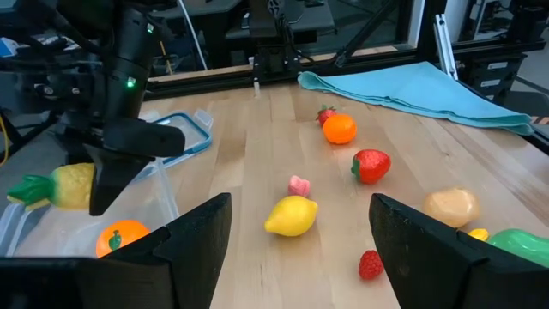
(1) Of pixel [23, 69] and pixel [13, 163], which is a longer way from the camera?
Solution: pixel [13, 163]
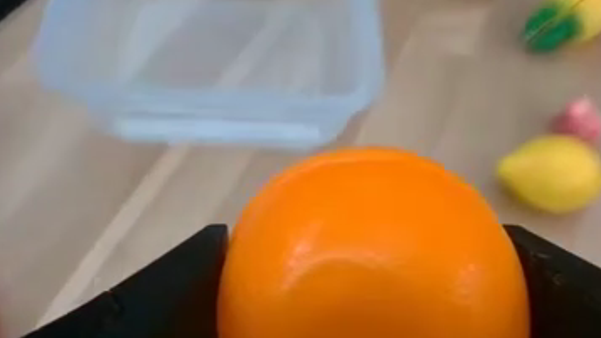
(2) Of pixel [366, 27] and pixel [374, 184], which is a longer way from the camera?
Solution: pixel [366, 27]
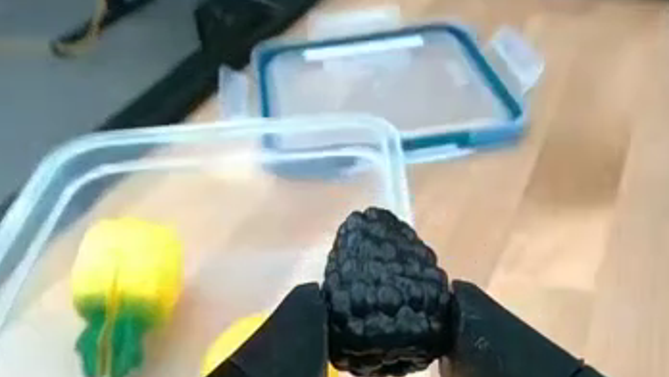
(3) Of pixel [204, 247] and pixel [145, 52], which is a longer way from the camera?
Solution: pixel [145, 52]
